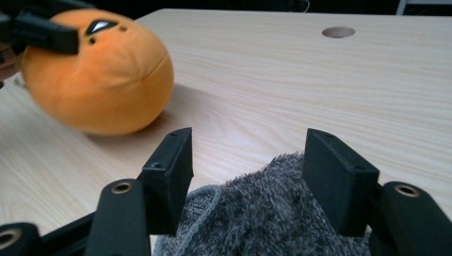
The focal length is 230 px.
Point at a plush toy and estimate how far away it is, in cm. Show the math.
Location: (102, 88)
Edge pixels: (71, 126), (126, 17)
Apparent size = √((126 - 71)² + (126 - 17)²) = 122 px
Real size ≈ 11.5 cm
Distance = focal length · real size / apparent size = 230 · 11.5 / 122 = 21.7 cm
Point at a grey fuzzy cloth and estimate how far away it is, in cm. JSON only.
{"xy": [253, 216], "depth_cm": 13.2}
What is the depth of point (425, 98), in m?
0.226
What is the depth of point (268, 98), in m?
0.270
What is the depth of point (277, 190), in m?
0.138
